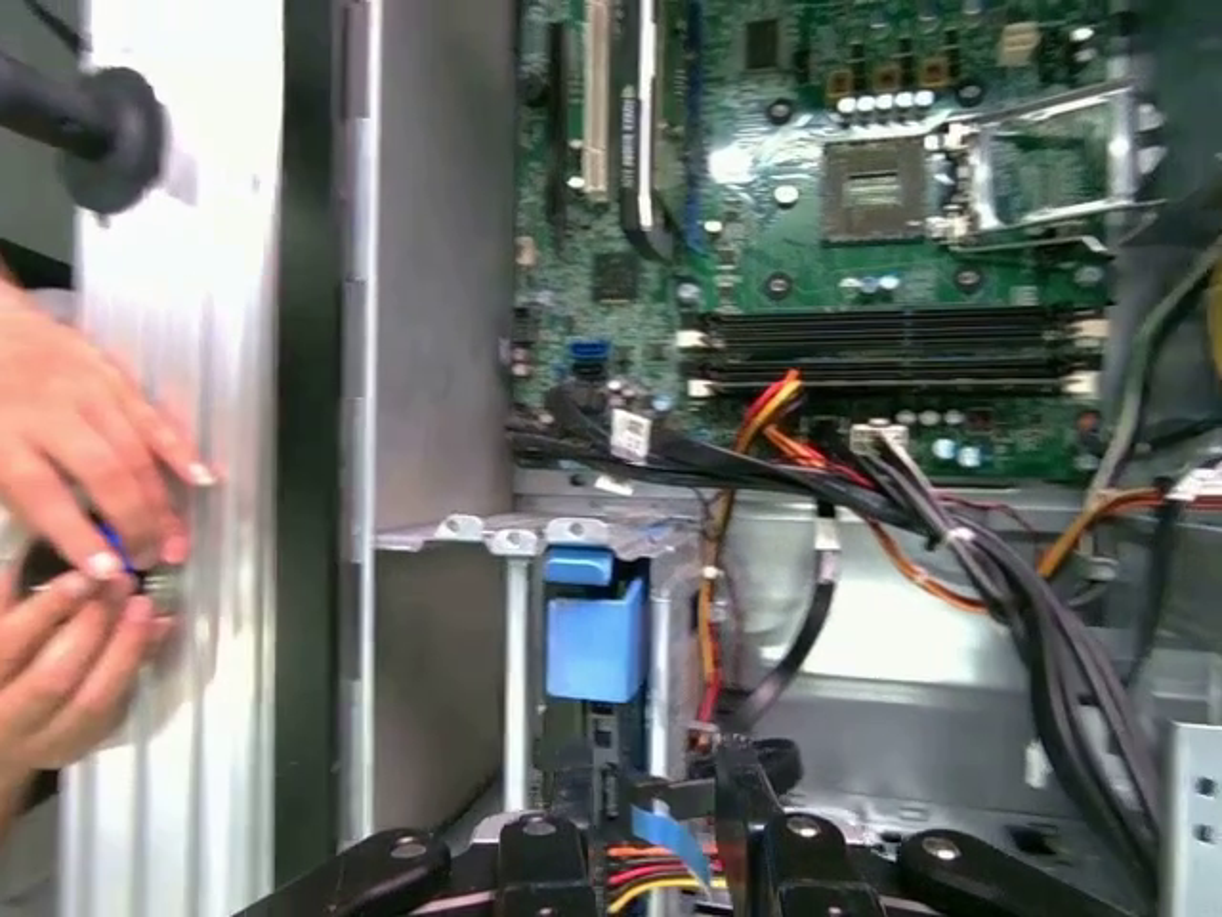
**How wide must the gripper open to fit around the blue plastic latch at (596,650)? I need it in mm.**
about 26mm

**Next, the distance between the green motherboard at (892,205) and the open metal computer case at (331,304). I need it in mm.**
about 226mm

